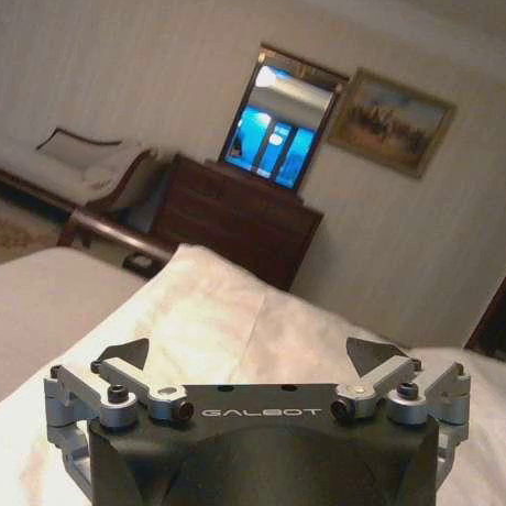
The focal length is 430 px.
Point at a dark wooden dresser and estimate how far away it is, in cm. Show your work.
Pixel: (259, 226)
Endpoints: (165, 190), (306, 248)
Size in the image = sqrt((306 - 165)^2 + (248 - 190)^2) = 152 px
Real size: about 111.8 cm
Distance from the camera = focal length * real size / size in the image = 430 * 111.8 / 152 = 316.3 cm
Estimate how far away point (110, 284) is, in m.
1.56
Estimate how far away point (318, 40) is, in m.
3.35
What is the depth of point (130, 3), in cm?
349.4
